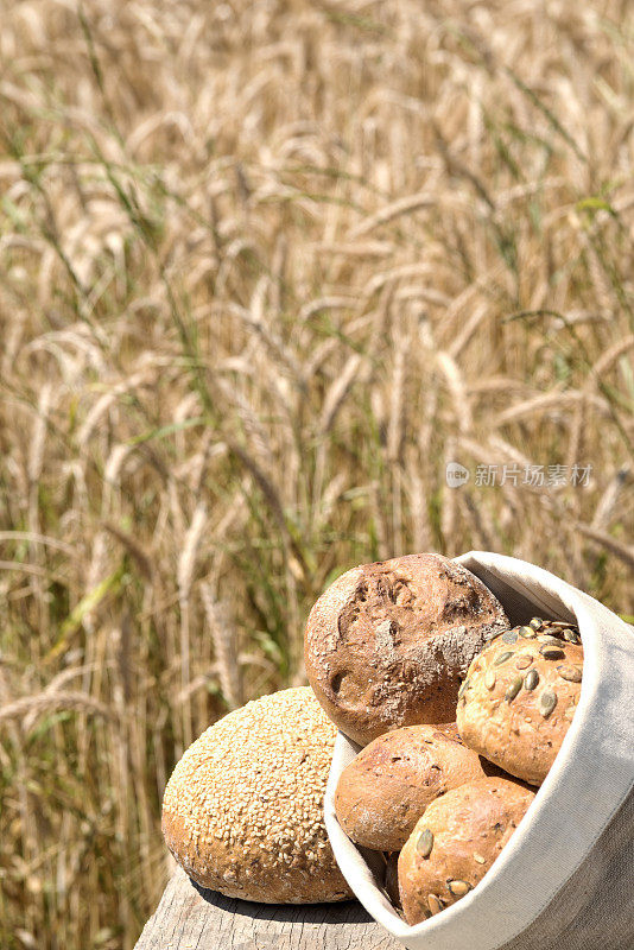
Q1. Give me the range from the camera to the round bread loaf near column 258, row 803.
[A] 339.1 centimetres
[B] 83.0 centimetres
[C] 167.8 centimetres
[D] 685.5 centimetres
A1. B

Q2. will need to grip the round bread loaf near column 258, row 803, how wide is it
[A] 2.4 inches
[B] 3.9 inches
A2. B

